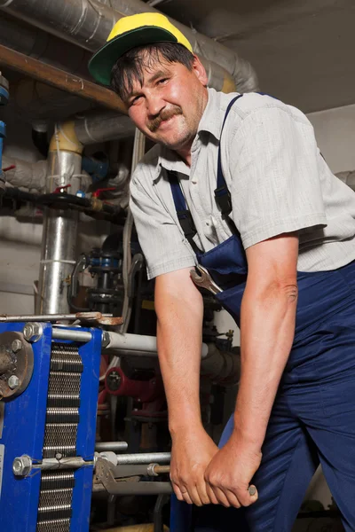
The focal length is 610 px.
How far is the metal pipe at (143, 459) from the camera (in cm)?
148.1
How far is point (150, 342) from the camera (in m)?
1.570
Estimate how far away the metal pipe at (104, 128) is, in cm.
313.9
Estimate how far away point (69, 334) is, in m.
1.250
